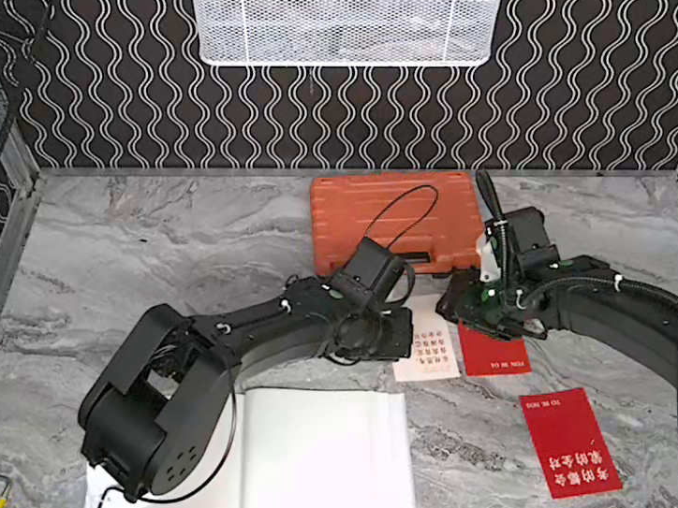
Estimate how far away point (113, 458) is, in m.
0.552
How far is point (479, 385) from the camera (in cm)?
97.8
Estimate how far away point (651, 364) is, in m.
0.595
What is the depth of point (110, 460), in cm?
57.8
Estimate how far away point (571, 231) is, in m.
1.165
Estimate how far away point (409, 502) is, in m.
0.874
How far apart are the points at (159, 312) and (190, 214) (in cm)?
62.5
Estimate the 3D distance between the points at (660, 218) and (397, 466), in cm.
64.5
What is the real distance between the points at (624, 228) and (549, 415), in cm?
38.5
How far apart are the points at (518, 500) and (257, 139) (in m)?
0.716
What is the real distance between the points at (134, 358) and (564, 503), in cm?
60.1
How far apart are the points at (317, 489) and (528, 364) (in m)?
0.352
